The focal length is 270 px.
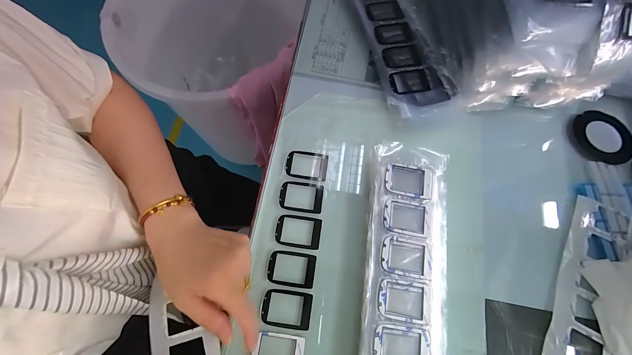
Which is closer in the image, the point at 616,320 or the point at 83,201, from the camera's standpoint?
the point at 83,201

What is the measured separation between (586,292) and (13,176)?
538 millimetres

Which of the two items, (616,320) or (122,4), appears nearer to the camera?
(616,320)

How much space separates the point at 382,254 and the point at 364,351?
0.09 metres

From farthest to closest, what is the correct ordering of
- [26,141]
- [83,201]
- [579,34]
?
[579,34] → [83,201] → [26,141]

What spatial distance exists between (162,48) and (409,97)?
95.2 centimetres

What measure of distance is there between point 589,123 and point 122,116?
2.013 feet

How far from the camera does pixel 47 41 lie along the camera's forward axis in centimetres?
24.6

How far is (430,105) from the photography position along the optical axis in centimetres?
35.3

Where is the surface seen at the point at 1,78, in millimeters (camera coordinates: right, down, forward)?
(-210, -66, 182)

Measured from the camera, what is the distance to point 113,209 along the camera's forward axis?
0.770ft

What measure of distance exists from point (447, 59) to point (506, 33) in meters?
0.08

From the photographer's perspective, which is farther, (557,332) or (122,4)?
(122,4)

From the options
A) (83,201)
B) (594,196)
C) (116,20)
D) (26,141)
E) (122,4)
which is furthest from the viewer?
(122,4)

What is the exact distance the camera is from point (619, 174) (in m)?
0.36

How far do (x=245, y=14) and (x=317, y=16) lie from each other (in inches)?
23.60

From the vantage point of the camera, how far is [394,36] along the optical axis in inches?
15.11

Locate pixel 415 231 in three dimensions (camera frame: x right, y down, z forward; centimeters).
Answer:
(10.4, 5.7, 28.4)

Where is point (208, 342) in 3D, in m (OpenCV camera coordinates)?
(-0.099, 0.152, 0.252)

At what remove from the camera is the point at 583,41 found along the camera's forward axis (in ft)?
0.96

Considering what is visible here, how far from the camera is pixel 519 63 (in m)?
0.30

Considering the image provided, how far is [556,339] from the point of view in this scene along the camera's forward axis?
292 millimetres

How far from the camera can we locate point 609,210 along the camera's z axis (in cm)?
34.0
